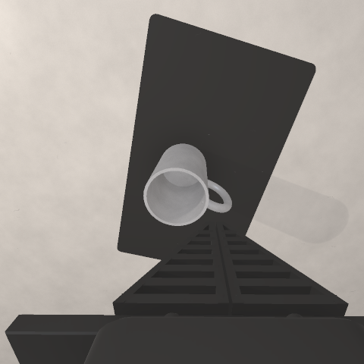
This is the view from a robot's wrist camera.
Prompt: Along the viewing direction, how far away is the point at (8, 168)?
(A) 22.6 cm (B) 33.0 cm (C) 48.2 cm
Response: (B)

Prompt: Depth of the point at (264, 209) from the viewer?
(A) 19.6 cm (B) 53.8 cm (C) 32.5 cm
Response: (C)

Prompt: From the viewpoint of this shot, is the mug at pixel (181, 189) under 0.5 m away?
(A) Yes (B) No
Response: (A)

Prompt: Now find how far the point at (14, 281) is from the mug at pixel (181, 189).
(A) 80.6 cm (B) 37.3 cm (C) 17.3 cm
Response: (B)

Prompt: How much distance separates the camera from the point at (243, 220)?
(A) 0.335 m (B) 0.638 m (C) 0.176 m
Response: (A)

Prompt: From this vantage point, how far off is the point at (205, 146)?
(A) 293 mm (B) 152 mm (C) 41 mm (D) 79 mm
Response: (A)

